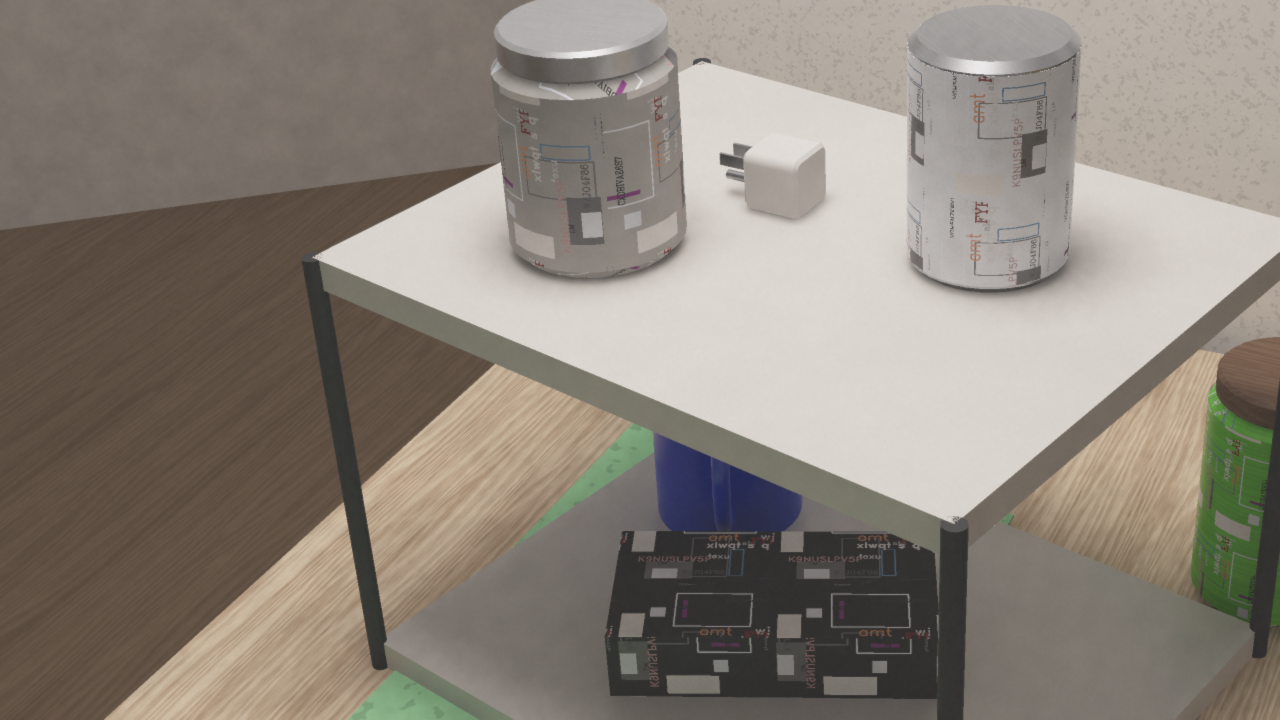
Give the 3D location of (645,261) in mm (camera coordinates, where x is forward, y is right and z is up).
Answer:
(895, 3, 46)

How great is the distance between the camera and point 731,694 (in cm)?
99.5

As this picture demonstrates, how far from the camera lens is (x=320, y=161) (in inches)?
142.68

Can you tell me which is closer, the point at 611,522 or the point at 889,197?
the point at 889,197

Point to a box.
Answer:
(773, 615)

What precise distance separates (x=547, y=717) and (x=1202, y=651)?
0.341 m

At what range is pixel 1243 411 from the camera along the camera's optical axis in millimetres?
987

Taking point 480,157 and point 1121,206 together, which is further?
point 480,157

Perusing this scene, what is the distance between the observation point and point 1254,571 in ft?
3.354

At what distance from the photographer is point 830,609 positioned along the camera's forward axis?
98.9 centimetres

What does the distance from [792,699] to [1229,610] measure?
9.78 inches

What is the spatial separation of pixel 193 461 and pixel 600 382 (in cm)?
213.7

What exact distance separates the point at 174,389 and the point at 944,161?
2371 mm

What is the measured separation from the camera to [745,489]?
1.090m

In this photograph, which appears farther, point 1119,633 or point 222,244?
point 222,244

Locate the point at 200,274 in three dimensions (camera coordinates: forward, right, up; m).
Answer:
(3.372, -0.767, 0.149)

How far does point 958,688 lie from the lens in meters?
0.750

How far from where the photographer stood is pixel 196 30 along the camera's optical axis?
3457 millimetres

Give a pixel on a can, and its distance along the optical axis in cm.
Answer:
[991,146], 82.2 cm
